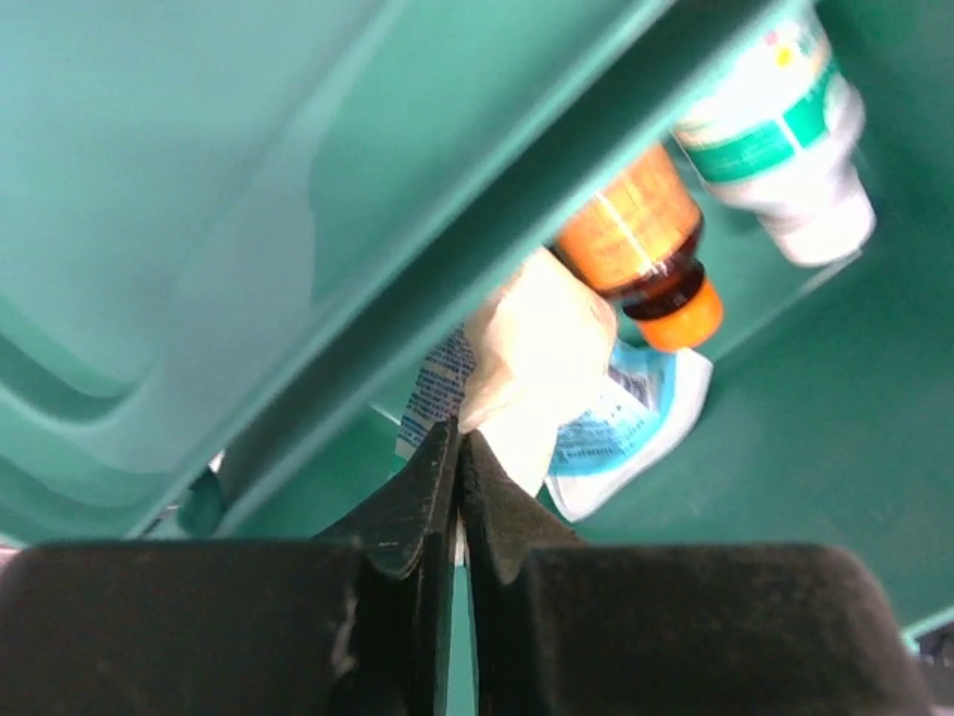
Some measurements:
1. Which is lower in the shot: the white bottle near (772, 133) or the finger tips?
The finger tips.
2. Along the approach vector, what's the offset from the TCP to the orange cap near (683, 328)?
About 0.053 m.
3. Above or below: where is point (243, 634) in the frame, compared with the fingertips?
Below.
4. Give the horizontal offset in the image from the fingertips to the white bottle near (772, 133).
0.083 m to the right.
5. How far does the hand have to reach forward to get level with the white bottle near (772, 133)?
About 0.065 m.
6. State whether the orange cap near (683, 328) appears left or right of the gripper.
Right.
